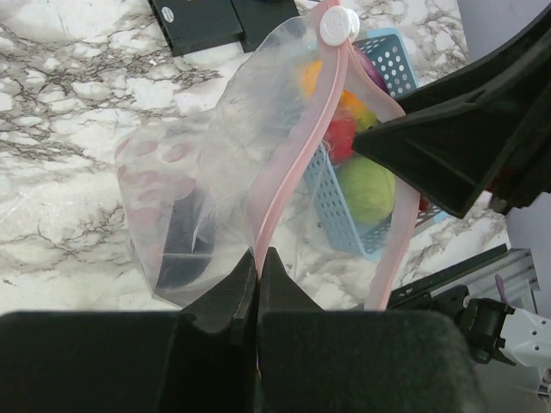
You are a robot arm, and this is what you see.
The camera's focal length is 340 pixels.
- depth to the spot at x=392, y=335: 0.032 metres
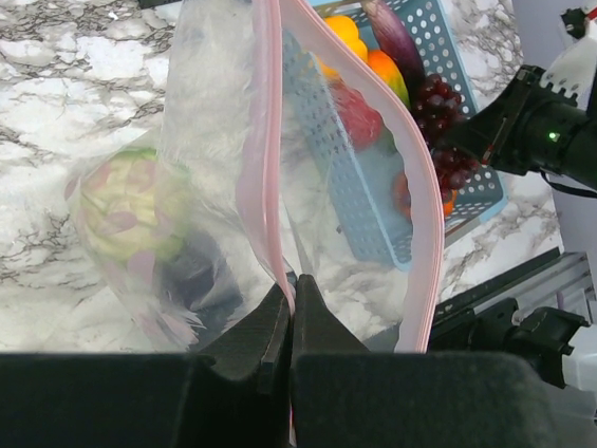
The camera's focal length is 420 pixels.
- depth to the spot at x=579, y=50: 0.360 metres
